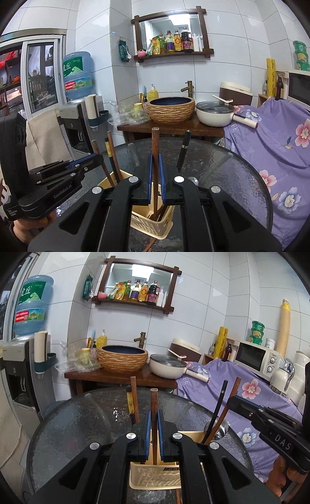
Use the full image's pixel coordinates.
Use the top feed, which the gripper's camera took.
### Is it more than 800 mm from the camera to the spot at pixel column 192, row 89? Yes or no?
yes

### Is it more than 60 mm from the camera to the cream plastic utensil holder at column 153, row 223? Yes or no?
yes

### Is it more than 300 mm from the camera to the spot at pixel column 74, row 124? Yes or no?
yes

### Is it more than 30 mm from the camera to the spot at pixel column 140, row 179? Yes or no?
yes

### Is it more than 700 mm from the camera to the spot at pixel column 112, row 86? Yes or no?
yes

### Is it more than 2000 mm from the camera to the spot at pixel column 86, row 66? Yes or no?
no

